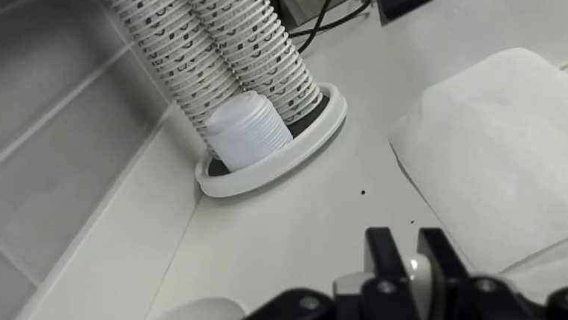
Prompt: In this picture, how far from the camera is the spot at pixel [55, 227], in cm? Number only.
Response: 53.0

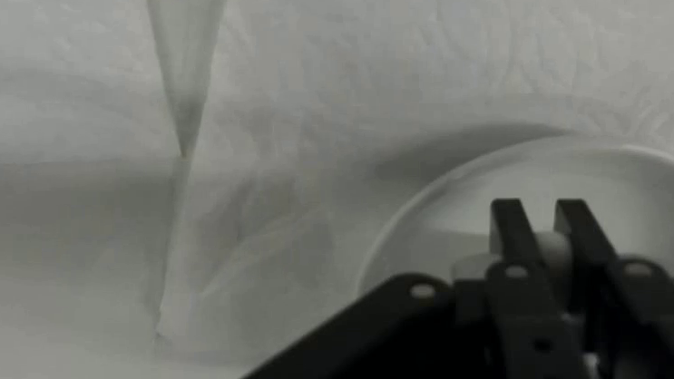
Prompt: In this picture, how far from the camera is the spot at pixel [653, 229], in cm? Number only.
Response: 20.3

